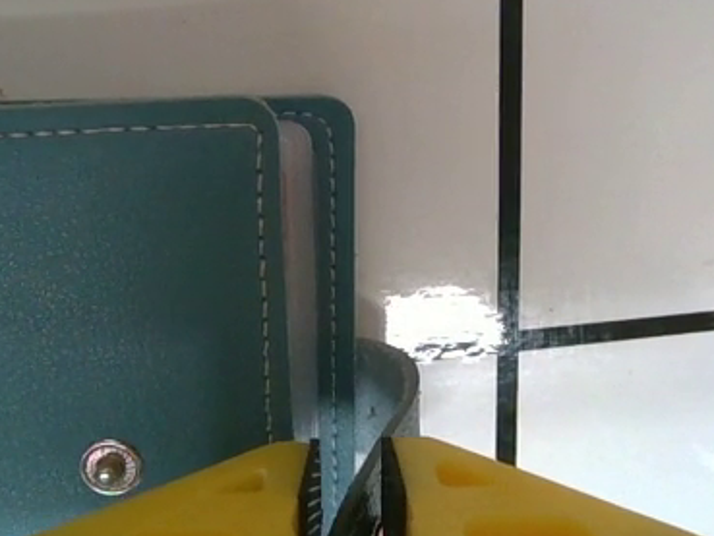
How do point (654, 475) and point (6, 407) compare, which is closer to the camera? point (6, 407)
How do point (155, 453) and point (478, 326) compare, which is closer to the camera? point (155, 453)
From this vantage point, how far off is point (47, 99)? (in millimetres) 114
In this image, is point (449, 264) over 220 millimetres away from the camera? Return a boolean. false
Work out how far point (455, 68) is from the camera's viewpoint. (in millimetres) 123
Distance between point (455, 68) and point (449, 264) please
(in millimetres) 33
